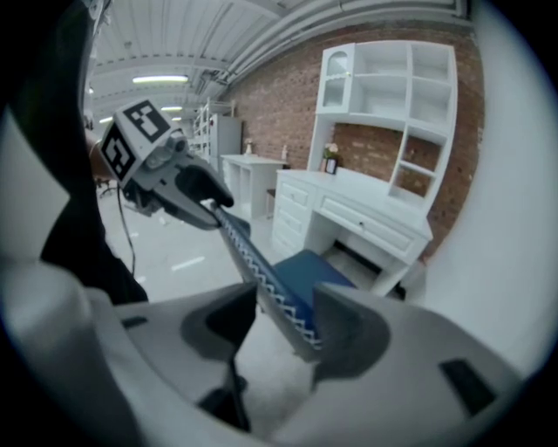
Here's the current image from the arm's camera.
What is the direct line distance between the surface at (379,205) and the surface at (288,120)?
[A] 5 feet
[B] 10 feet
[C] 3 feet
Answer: A
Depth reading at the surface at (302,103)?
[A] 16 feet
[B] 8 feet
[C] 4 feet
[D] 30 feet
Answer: C
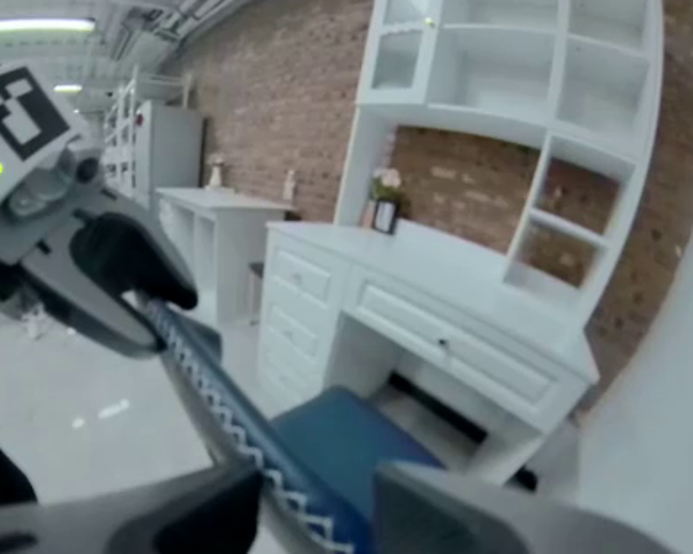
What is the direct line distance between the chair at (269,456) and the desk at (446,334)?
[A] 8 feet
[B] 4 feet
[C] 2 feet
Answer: C
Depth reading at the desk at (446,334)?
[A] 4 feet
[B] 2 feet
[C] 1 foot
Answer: B
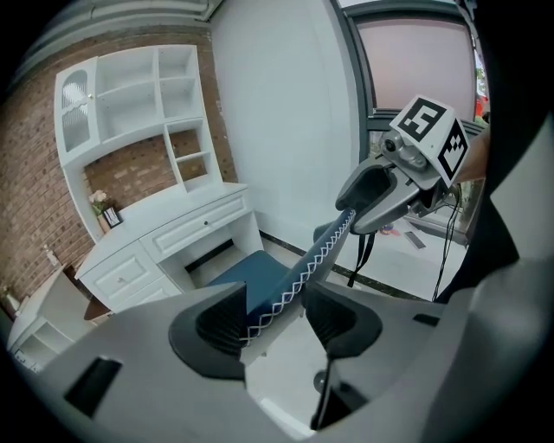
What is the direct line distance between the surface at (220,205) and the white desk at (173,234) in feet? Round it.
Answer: 1 foot
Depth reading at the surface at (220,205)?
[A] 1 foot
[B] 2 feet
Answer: B
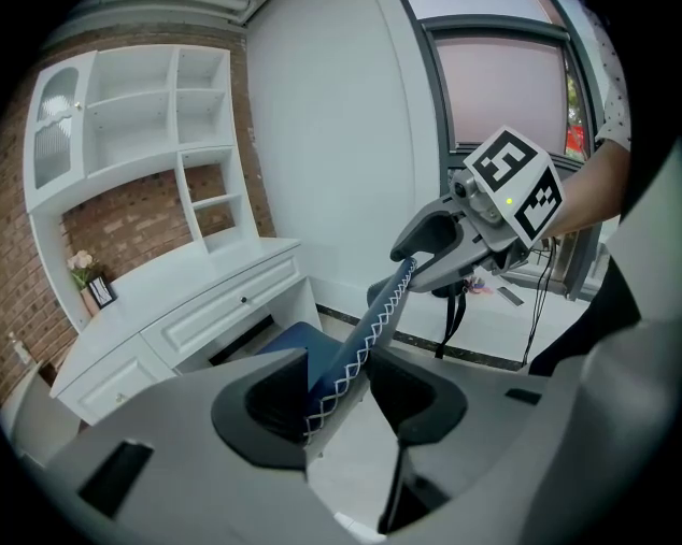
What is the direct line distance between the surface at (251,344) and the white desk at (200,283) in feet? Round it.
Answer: 3 feet
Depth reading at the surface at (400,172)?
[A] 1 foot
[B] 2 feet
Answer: B
